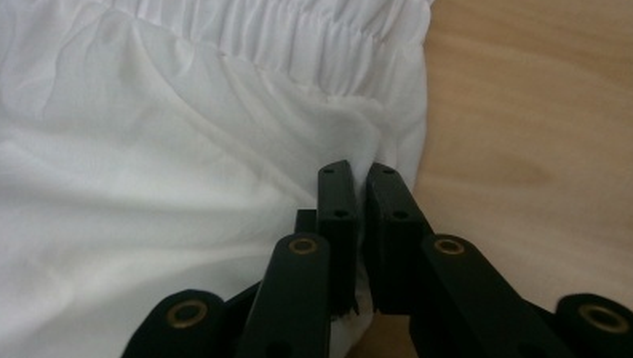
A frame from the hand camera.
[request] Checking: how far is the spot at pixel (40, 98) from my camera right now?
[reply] Roughly 13.7 centimeters
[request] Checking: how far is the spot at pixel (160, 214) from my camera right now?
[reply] Roughly 10.5 centimeters
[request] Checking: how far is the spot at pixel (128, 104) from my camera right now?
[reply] Roughly 12.9 centimeters
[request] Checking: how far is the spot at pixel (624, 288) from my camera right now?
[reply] Roughly 9.6 centimeters
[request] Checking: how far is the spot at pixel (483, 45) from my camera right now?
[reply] Roughly 13.8 centimeters
